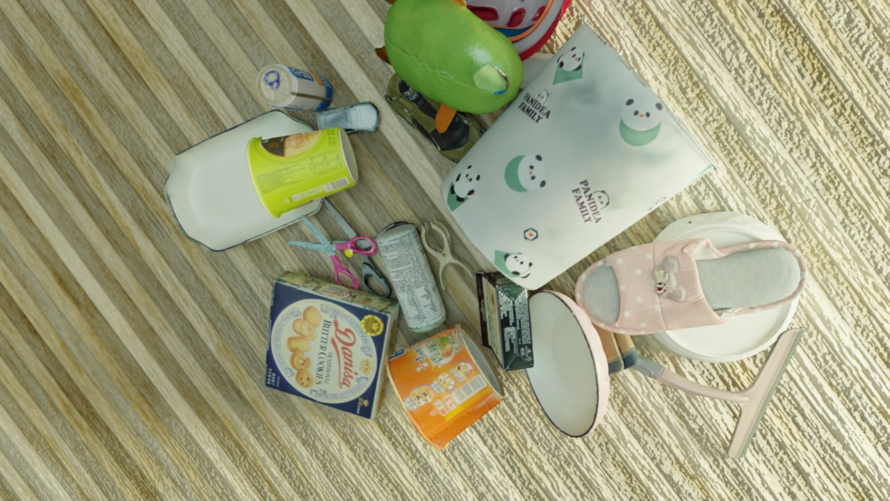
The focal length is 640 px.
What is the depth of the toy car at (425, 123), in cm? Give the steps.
Edge pixels: (392, 76), (471, 147)
Physical span parallel to the image plane ~ 14.6 cm
Span in pixels = sqrt((471 - 392)**2 + (147 - 76)**2) = 106 px
Distance = focal length * physical span / span in pixels = 640 * 14.6 / 106 = 88.2 cm
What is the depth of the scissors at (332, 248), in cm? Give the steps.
Edge pixels: (301, 217), (375, 251)
Physical span parallel to the image plane ~ 11.7 cm
Span in pixels = sqrt((375 - 301)**2 + (251 - 217)**2) = 81 px
Distance = focal length * physical span / span in pixels = 640 * 11.7 / 81 = 92.4 cm
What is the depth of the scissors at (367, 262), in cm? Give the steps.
Edge pixels: (304, 218), (373, 292)
Physical span parallel to the image plane ~ 14.5 cm
Span in pixels = sqrt((373 - 304)**2 + (292 - 218)**2) = 101 px
Distance = focal length * physical span / span in pixels = 640 * 14.5 / 101 = 91.9 cm
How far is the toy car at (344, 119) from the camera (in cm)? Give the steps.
Edge pixels: (316, 121), (379, 116)
Physical span parallel to the image plane ~ 8.9 cm
Span in pixels = sqrt((379 - 316)**2 + (121 - 116)**2) = 63 px
Distance = focal length * physical span / span in pixels = 640 * 8.9 / 63 = 90.4 cm
